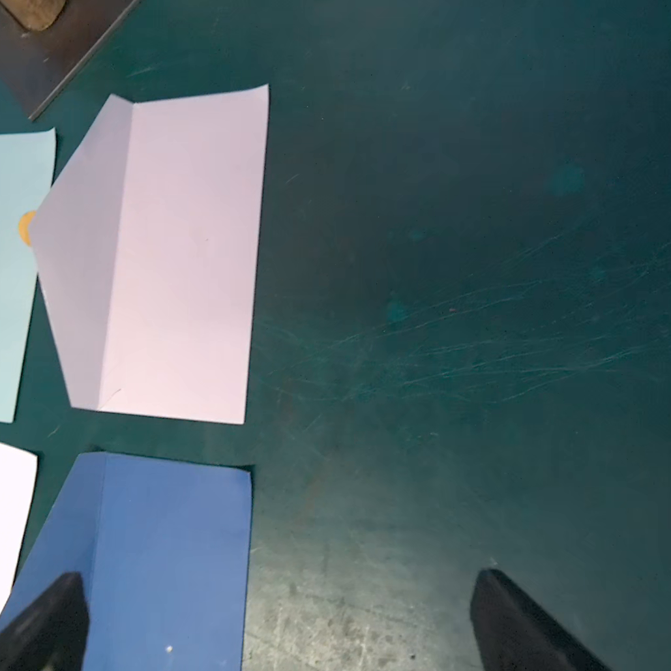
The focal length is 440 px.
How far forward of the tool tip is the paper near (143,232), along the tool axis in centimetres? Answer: Approximately 26.4 centimetres.
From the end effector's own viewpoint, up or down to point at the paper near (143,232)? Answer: Up.
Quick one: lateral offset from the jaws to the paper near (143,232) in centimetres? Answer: Left: 9.8 centimetres.
